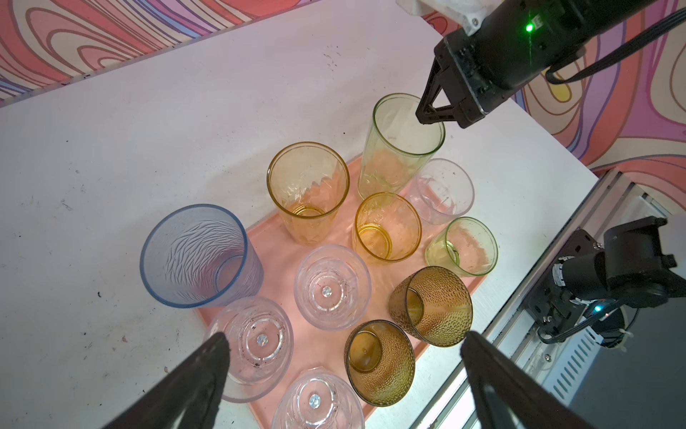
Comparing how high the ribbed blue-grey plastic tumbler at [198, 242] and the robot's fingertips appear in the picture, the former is higher.
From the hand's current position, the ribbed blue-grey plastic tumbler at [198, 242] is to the left.
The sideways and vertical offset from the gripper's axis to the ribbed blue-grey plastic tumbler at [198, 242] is 6.1 inches to the left and 2.2 inches down.
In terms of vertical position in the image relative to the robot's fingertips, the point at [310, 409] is further down.
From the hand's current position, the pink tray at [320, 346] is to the left.
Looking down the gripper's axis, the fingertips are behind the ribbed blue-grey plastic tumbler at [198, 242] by 6.0 inches.
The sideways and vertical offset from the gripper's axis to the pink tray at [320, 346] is 1.2 inches to the left and 7.7 inches down.
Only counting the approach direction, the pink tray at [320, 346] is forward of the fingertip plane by 5.5 inches.
